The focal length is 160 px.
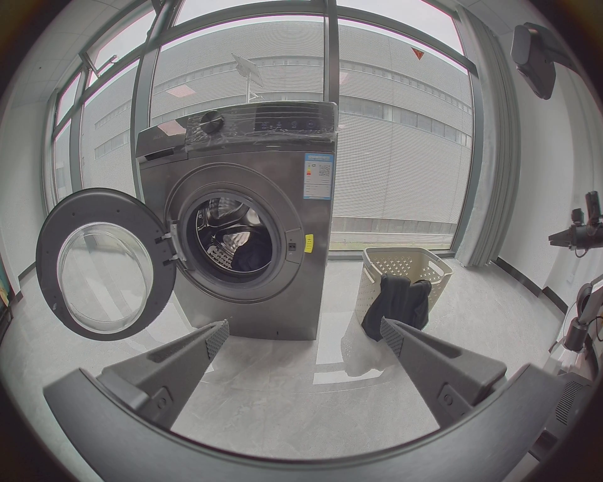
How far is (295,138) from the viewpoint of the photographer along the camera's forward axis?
0.334 meters

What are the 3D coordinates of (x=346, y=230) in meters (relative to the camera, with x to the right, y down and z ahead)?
(0.360, -0.077, 1.281)

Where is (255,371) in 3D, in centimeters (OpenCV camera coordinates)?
(-17.6, 50.4, 51.0)

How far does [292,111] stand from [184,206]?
391mm

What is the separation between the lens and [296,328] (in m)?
0.600

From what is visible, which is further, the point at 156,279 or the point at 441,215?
the point at 441,215

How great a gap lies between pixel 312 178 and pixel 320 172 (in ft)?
0.082

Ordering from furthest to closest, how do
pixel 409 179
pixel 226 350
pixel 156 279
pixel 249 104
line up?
pixel 409 179, pixel 226 350, pixel 156 279, pixel 249 104

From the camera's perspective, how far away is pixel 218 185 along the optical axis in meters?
0.392

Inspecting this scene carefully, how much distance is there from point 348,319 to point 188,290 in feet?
2.425

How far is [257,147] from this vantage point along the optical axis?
0.343m

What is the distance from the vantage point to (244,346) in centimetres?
60.7

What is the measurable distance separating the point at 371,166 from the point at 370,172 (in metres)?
0.040

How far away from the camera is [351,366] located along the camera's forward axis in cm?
53.2

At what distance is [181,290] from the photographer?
1.762ft

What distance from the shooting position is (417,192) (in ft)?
3.797

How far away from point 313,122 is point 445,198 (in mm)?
1567

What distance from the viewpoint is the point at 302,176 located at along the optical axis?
0.374m

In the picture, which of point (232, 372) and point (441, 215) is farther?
point (441, 215)

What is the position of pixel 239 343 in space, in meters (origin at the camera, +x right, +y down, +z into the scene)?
(-0.272, 0.455, 0.619)

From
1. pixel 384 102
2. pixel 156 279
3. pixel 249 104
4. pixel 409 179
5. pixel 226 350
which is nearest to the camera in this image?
pixel 249 104

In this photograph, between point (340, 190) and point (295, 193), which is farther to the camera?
point (340, 190)

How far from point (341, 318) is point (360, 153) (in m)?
1.069
